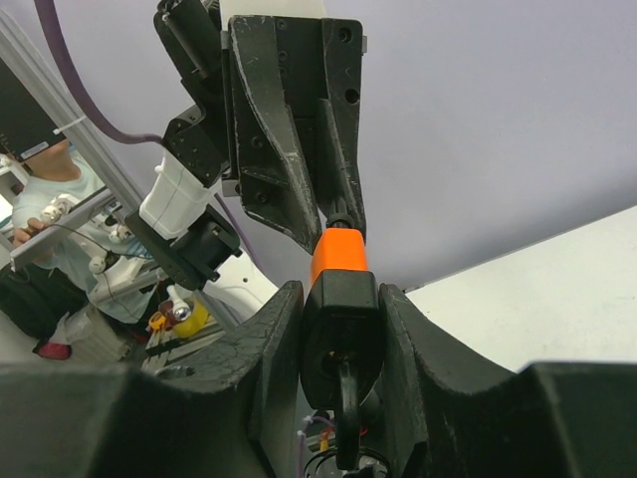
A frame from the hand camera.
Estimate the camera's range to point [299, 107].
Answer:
22.1 cm
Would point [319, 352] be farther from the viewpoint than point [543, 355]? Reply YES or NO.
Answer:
NO
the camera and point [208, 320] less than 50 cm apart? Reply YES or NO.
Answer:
NO
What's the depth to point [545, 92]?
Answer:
68.5 cm
